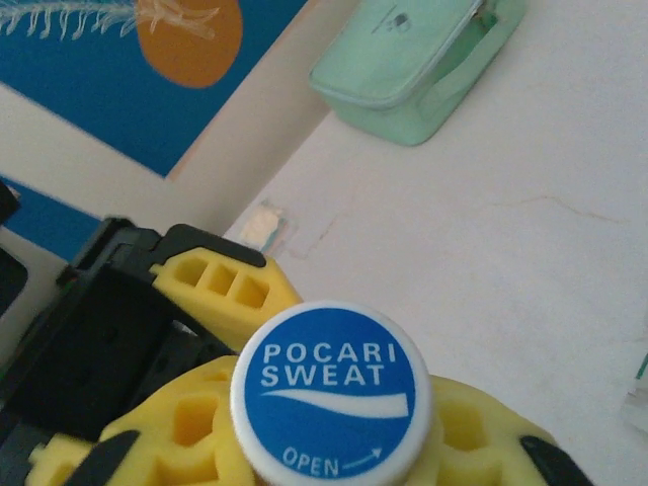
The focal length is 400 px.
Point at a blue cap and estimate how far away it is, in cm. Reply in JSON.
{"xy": [331, 404], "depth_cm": 6.0}
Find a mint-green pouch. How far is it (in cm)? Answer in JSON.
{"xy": [406, 60], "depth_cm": 49.4}
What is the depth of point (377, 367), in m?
0.07
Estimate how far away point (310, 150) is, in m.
0.69
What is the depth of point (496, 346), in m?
0.38
